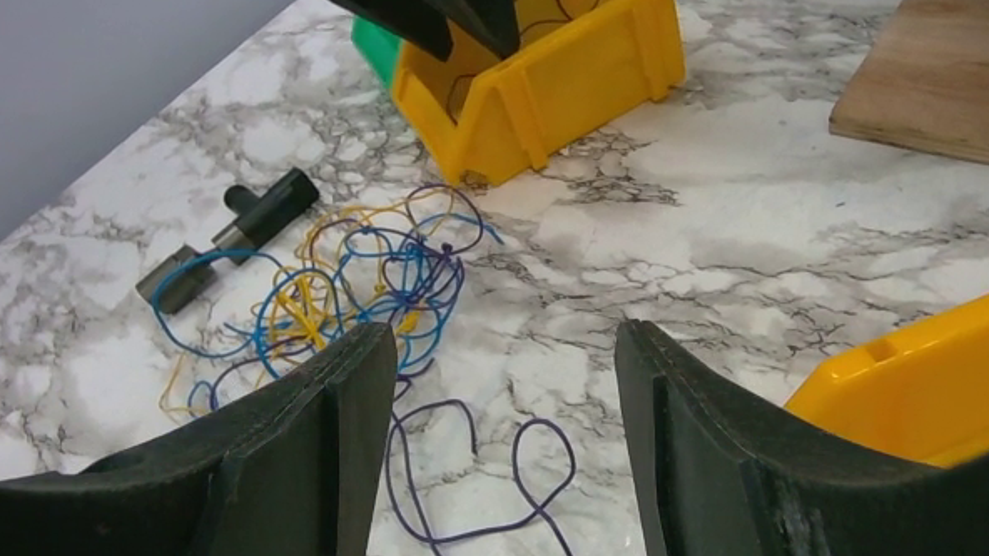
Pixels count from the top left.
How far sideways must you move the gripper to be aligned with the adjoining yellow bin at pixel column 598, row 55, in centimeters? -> Right by 4.8 cm
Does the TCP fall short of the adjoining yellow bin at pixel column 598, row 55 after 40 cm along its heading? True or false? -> False
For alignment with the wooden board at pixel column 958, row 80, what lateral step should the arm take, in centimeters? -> Right by 23.1 cm
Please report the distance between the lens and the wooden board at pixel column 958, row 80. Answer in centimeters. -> 33.9 cm
